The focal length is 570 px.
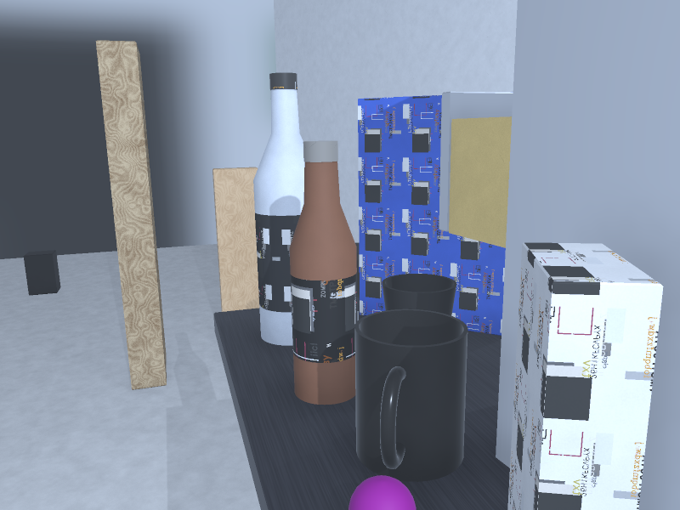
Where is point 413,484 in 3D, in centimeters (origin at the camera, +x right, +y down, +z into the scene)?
(5.1, 15.9, 39.3)

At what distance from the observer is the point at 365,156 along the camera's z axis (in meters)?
0.70

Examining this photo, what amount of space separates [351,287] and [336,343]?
0.05 metres

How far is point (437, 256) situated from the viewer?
2.248 ft

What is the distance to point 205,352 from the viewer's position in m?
2.56

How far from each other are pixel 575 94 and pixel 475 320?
397mm

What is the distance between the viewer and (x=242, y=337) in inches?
26.62

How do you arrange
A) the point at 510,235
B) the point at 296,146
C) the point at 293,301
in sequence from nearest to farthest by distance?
the point at 510,235
the point at 293,301
the point at 296,146

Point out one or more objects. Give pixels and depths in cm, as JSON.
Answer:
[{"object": "mug", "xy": [420, 393], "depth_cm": 38.1}, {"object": "bottle", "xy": [279, 209], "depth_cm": 61.6}]

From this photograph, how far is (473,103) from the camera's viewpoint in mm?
477

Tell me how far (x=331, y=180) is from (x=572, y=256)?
25.3cm

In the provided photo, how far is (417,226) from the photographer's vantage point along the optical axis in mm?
689

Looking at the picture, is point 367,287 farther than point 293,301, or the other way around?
point 367,287

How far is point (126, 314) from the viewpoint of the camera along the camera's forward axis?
212.4 cm

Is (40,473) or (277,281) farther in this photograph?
(40,473)

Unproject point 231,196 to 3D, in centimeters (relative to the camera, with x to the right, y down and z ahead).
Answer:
(-46.8, -25.2, 245.0)

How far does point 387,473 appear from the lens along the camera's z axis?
400mm

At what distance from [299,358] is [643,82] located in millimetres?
345
